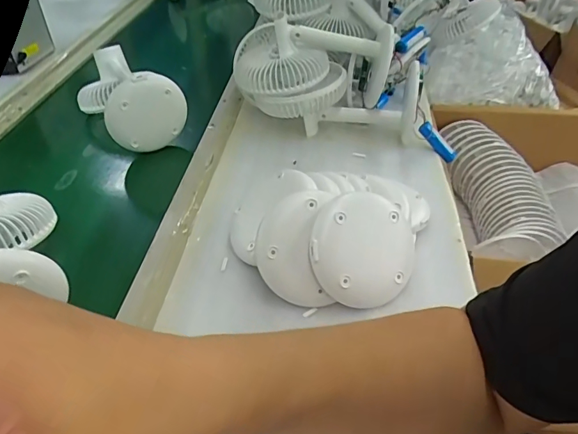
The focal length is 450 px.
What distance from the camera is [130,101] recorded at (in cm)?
58.1

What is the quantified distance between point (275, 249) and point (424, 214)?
0.19m

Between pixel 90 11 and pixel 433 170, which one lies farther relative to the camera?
pixel 90 11

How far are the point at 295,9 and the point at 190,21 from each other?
0.76 m

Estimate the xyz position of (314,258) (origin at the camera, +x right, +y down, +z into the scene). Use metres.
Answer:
(0.023, 0.037, 0.406)

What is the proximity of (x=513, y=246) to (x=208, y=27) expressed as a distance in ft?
3.77

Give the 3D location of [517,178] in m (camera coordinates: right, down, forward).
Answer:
(0.351, -0.058, 0.689)

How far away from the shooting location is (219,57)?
149.5 cm

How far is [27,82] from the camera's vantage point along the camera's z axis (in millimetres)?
771

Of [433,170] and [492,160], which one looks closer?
[433,170]

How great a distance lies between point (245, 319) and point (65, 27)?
36.87 inches

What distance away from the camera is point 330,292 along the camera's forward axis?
414 millimetres

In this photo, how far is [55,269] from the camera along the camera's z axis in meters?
0.39

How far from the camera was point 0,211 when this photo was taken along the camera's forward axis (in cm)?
46.1

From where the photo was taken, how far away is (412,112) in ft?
2.05

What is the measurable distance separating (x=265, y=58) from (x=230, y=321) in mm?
371

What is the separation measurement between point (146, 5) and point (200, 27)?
177 mm

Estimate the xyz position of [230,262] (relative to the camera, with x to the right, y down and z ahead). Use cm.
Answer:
(-6.1, 4.7, 46.7)

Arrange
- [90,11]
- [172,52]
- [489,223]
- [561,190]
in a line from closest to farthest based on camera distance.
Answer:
[489,223], [561,190], [90,11], [172,52]

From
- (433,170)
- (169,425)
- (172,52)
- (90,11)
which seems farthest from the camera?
(172,52)

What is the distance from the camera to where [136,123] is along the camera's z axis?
0.60 metres

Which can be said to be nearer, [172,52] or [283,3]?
[283,3]

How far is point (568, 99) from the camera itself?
0.88 metres
